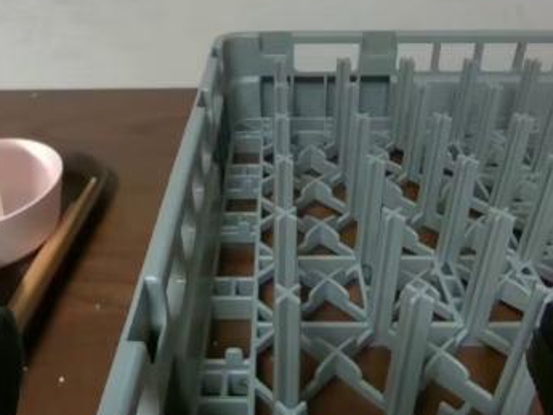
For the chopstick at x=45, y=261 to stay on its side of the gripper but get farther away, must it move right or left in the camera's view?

left

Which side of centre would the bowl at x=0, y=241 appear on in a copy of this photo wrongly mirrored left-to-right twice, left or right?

left

